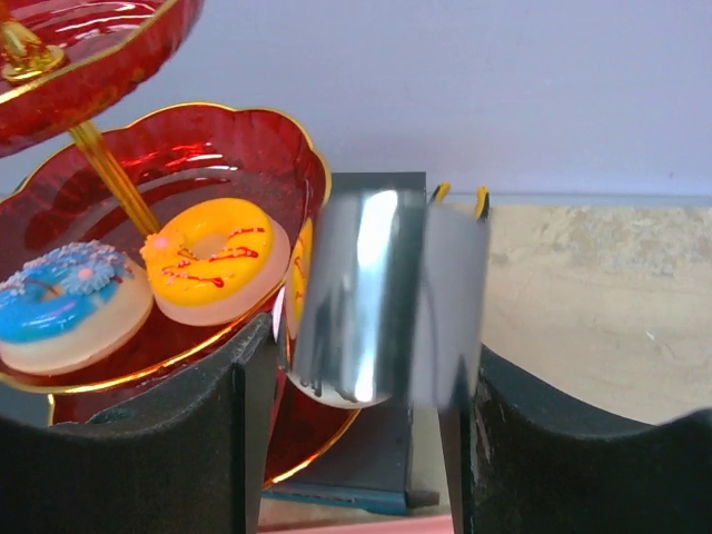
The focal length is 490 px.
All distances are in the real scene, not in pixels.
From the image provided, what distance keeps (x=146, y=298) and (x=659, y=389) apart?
0.344 metres

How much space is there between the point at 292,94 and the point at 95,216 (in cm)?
24.2

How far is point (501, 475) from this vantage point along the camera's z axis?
73 mm

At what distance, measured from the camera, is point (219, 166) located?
0.974ft

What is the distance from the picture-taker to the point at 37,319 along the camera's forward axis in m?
0.203

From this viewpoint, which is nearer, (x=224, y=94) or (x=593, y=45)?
(x=593, y=45)

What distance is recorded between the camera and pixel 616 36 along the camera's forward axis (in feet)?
1.254

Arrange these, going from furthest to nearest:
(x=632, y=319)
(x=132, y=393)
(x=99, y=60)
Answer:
1. (x=632, y=319)
2. (x=132, y=393)
3. (x=99, y=60)

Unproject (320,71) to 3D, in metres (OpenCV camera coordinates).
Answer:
(-0.032, -0.179, 0.446)

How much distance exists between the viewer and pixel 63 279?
21.5 cm

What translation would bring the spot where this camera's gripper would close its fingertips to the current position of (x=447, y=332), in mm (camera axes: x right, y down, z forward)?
(18, -5, -56)

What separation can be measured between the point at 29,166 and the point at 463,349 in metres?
0.664

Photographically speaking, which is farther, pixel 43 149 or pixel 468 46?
pixel 43 149

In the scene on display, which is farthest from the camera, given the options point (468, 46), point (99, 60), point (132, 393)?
point (468, 46)

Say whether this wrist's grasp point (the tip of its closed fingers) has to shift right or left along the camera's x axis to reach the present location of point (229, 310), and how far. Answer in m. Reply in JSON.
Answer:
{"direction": "left", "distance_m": 0.054}

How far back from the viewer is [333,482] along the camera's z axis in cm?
28.9

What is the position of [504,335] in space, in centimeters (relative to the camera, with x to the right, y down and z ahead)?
(11.9, 5.5, 38.5)

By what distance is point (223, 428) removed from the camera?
82mm

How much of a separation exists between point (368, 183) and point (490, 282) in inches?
5.71

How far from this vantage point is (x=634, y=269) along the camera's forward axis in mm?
409

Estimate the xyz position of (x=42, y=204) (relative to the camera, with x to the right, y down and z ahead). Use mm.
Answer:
(-179, -36, 276)

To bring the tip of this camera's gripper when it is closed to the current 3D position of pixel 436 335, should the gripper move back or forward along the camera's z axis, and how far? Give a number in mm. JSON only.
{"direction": "back", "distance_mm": 57}

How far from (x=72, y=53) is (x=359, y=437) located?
0.248 meters

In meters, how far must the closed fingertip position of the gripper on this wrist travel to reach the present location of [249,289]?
0.078

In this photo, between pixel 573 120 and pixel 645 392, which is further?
pixel 573 120

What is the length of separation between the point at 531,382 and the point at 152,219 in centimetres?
21.2

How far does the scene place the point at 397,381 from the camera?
0.090m
